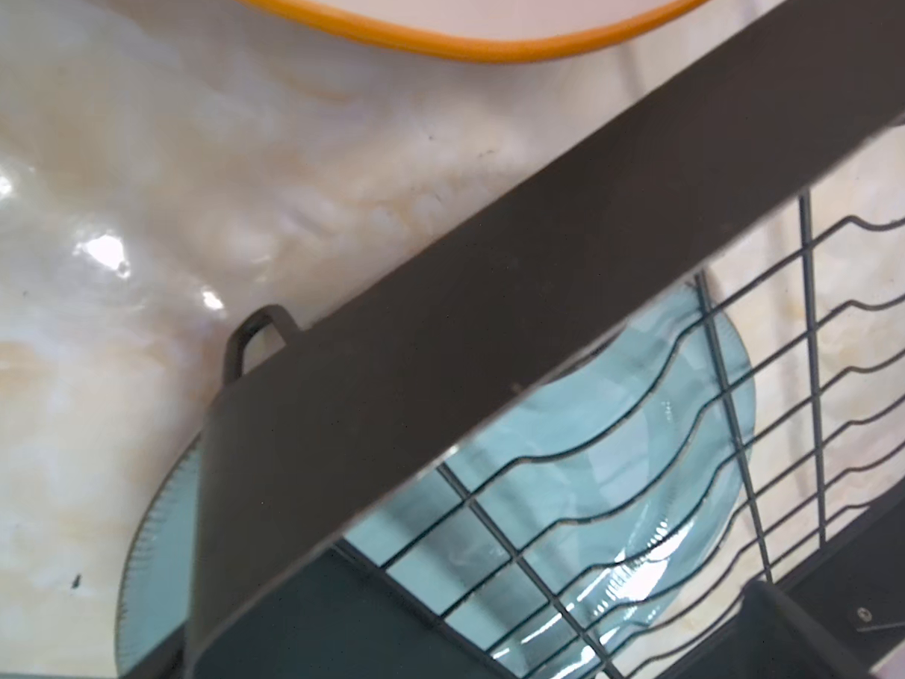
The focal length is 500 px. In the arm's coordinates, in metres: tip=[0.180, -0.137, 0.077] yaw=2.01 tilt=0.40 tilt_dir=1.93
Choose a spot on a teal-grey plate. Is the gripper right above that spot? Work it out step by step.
Teal-grey plate: pixel (649, 496)
Going straight down, the gripper lands at: (398, 399)
Gap right in the image ≈ 0.107 m
Gap up in the image ≈ -0.080 m
Image right, in the arm's axes = (cos(yaw), sin(yaw)) = (cos(2.01), sin(2.01)) = (-0.425, 0.905)
Image up, in the arm's axes = (-sin(yaw), cos(yaw)) = (-0.905, -0.425)
Move = gap right × image right + gap up × image up = 0.107 × (-0.425, 0.905) + (-0.080) × (-0.905, -0.425) = (0.027, 0.131) m
Target = tip + move = (0.180, -0.137) + (0.027, 0.131) = (0.207, -0.006) m
Length of the move = √(0.027² + 0.131²) = 0.134 m
Lined up (within 0.02 m)? 0.134 ≥ 0.02, so no
